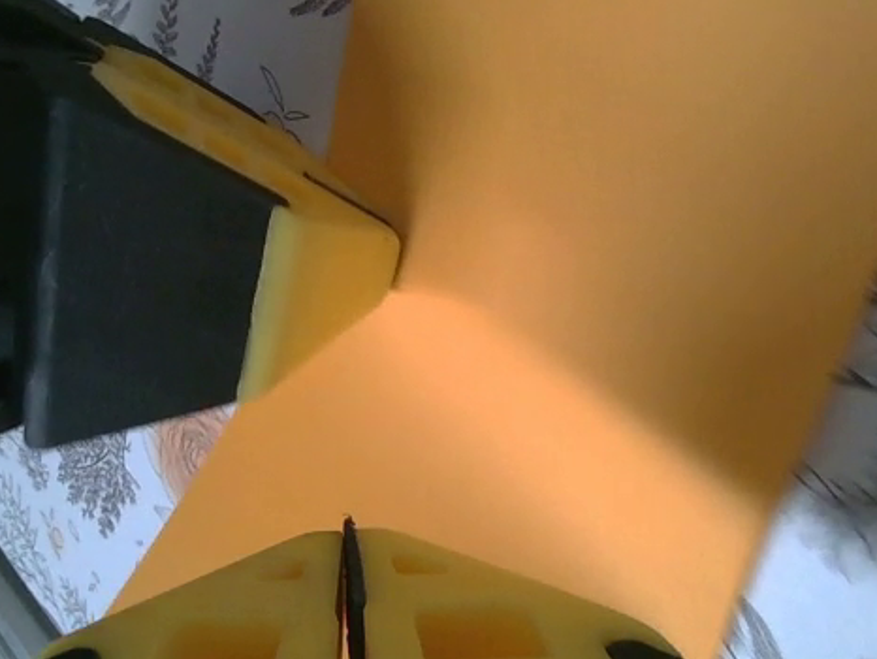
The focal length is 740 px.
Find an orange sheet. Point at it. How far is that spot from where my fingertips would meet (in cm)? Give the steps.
Where the fingertips would meet: pixel (349, 561), depth ≈ 9.3 cm
Orange sheet: pixel (638, 95), depth ≈ 11.0 cm
Ahead = object depth - fingertip depth = 11.0 - 9.3 = 1.7 cm
Right of the fingertips ≈ 4.4 cm
Down from the fingertips ≈ -6.4 cm
Distance = √(ahead² + right² + down²) = √(1.7² + 4.4² + (-6.4)²) = 8.0 cm
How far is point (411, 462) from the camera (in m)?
0.15
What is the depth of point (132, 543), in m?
0.23
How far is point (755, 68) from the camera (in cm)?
9.9
